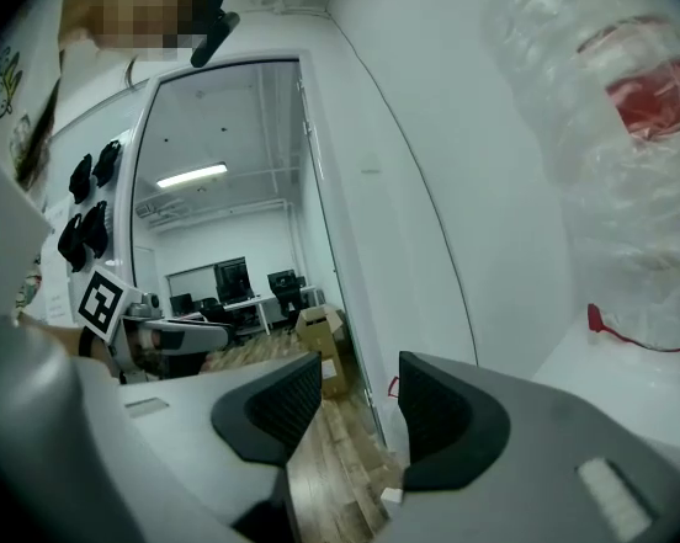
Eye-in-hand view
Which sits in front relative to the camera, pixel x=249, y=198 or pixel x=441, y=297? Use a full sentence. Comparing pixel x=249, y=198 with pixel x=441, y=297, the nearer to the camera is pixel x=441, y=297.
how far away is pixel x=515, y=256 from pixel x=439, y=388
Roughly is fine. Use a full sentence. A string stretched from pixel x=439, y=388 to pixel x=515, y=256 would measure 444 mm.
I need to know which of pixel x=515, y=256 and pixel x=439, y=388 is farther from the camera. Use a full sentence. Of pixel x=515, y=256 and pixel x=439, y=388, the one with the larger depth is pixel x=515, y=256.
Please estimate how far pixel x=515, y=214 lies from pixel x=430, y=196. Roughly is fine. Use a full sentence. Taking depth into account, pixel x=515, y=214 and pixel x=430, y=196 are 285 mm apart.
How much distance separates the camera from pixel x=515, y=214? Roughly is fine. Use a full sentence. As far as I can tell, pixel x=515, y=214 is 296 mm from the camera.
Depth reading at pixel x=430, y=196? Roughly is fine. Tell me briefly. Pixel x=430, y=196 is at a depth of 536 mm.
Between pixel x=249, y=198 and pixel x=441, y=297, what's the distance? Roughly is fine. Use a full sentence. Measured in 3D, the distance from pixel x=249, y=198 to pixel x=441, y=297 is 4257 mm.
